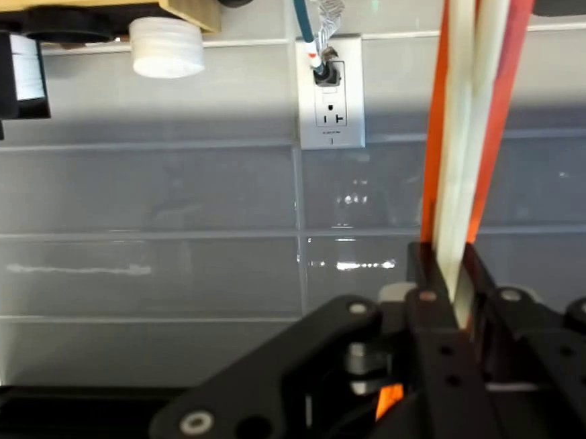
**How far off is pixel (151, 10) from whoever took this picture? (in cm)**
43.7 centimetres

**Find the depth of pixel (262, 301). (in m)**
0.594 metres

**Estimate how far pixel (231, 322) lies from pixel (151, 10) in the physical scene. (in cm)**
35.2 centimetres

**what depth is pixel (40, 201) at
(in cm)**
62.4 centimetres

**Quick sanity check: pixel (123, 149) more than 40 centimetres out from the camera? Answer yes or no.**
Yes

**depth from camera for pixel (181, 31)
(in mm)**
462 millimetres

